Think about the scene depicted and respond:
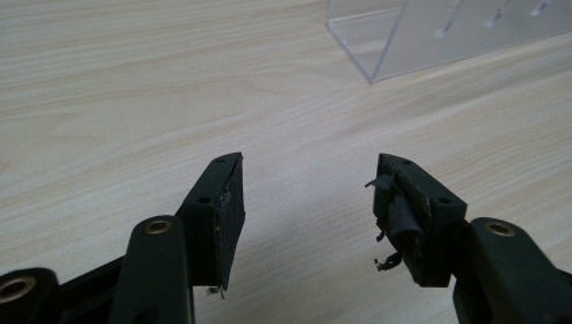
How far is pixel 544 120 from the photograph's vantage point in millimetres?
175

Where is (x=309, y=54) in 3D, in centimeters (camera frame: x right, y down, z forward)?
(1.6, -7.0, 19.2)

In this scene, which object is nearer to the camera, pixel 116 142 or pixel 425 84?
pixel 116 142

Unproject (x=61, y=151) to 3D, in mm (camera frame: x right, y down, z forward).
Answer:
(-107, -5, 139)

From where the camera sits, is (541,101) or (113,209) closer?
(113,209)

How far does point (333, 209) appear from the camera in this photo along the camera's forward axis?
0.134 m

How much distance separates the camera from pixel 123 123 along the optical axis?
0.151 m

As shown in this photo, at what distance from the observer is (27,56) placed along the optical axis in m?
0.172

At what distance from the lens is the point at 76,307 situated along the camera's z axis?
0.192 ft

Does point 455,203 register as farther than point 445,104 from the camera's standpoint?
No

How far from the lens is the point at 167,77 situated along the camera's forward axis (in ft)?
0.561

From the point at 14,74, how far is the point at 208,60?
0.351 ft

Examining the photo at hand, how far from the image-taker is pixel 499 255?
0.058 m

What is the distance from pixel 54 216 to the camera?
12.2cm

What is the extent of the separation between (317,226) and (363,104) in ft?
0.267

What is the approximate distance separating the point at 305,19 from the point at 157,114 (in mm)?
128

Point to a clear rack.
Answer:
[432,34]

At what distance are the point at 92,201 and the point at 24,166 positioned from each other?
39 millimetres
